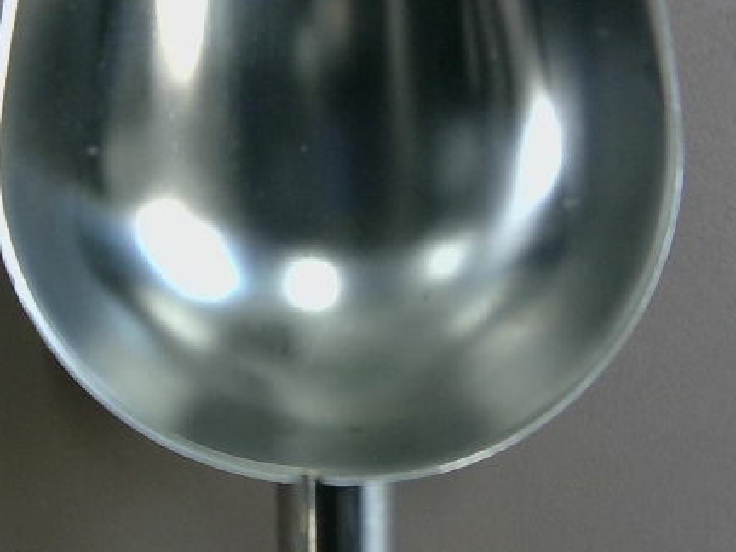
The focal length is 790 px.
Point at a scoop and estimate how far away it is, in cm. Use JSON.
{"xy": [336, 161], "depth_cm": 13.6}
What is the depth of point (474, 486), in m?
0.171
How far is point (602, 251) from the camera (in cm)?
13.5
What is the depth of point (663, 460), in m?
0.171
